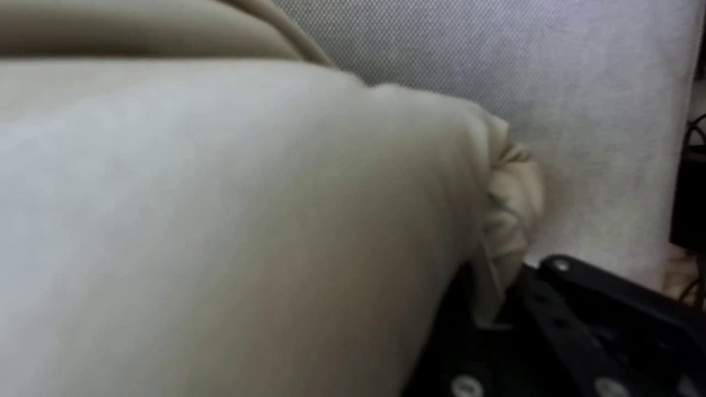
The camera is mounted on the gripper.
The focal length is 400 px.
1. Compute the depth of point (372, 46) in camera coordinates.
16.6 cm
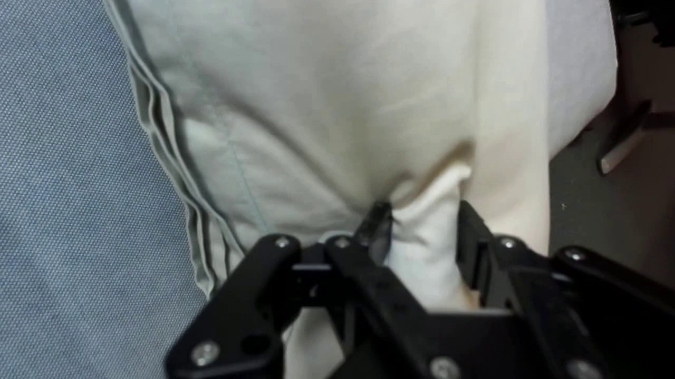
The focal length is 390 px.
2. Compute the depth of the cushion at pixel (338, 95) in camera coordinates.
16.1 cm
